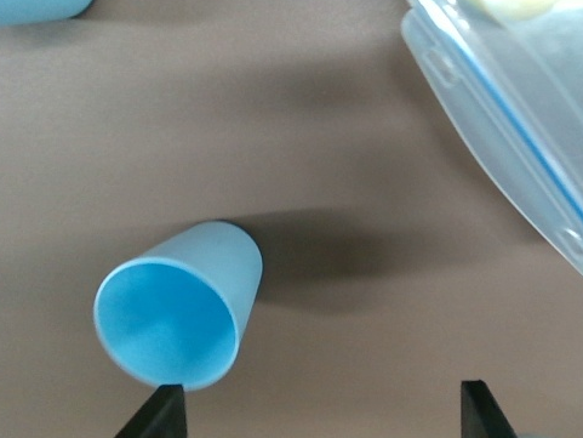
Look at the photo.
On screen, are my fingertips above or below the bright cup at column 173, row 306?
below
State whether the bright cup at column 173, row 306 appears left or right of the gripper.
left
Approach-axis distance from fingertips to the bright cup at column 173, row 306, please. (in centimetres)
12.4 cm
